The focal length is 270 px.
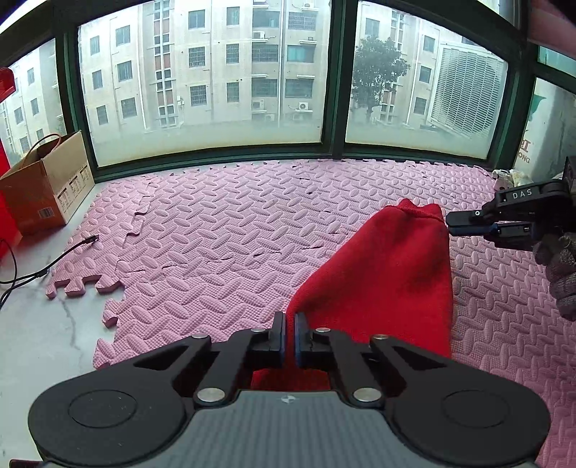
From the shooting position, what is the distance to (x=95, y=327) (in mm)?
232

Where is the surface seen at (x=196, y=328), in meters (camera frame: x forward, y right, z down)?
(0.237, -0.089, 0.072)

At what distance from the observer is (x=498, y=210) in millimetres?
195

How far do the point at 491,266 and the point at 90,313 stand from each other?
1.776ft

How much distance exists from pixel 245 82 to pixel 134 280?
457mm

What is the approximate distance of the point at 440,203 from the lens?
0.44 meters

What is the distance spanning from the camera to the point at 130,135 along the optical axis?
1.628 ft

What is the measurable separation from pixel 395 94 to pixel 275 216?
0.47 m

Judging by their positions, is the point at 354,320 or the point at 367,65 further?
the point at 367,65

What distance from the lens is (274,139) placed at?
0.58 meters

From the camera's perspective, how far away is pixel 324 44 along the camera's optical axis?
444 millimetres

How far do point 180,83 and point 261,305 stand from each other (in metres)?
0.50

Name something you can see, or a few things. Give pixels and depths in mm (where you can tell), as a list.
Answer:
- black cable [41, 273]
- cardboard box [43, 184]
- red knitted garment [389, 274]: 218 mm
- pink foam mat [223, 230]: 351 mm

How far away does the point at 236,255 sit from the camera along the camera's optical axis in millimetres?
318

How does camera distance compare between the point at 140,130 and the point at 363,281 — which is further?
the point at 140,130

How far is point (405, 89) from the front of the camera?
538 millimetres

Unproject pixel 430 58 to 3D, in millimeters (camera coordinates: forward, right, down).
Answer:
(477, 359, -498)

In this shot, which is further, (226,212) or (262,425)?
(226,212)
